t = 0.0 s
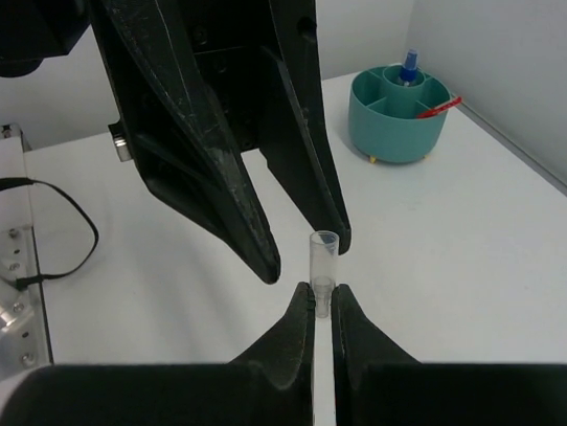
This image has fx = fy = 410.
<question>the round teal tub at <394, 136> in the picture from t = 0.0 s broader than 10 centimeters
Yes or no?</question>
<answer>yes</answer>
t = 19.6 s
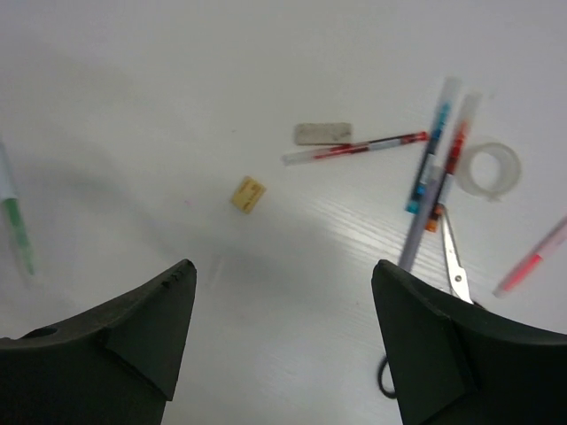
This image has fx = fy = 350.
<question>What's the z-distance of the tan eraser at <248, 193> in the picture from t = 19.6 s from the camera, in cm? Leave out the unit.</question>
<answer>34.5</answer>
